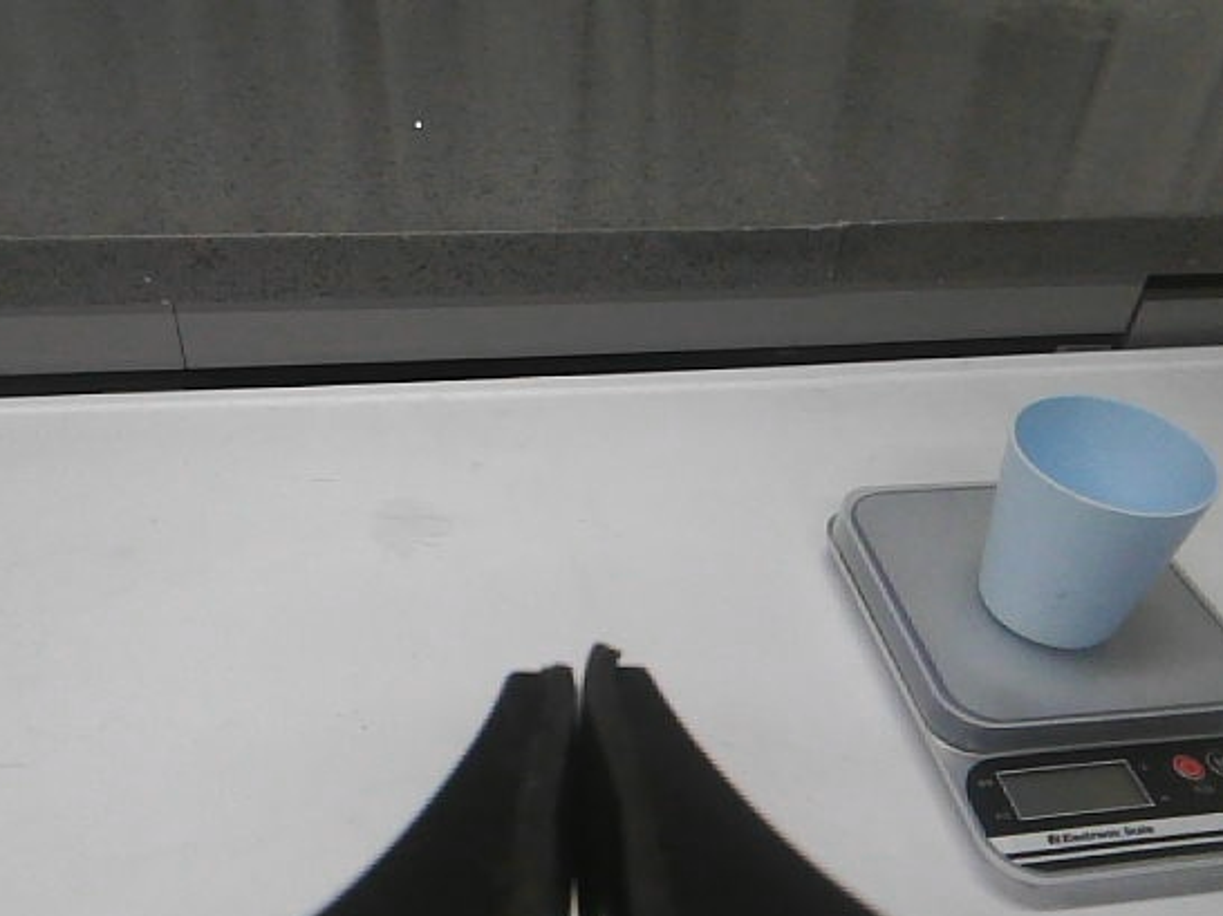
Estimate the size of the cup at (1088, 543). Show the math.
Physical span: about 10.0 cm
Edge pixels: (1057, 646), (1130, 406)
Span in pixels = sqrt((1130 - 1057)^2 + (646 - 406)^2) = 251 px
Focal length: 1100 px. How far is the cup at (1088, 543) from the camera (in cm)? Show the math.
Distance from the camera = focal length * physical span / span in pixels = 1100 * 10.0 / 251 = 43.8 cm
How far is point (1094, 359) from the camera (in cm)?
70.4
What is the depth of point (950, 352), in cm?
71.0
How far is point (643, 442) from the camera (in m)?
0.611
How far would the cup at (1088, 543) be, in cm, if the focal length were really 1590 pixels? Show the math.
Distance from the camera = focal length * physical span / span in pixels = 1590 * 10.0 / 251 = 63.3 cm
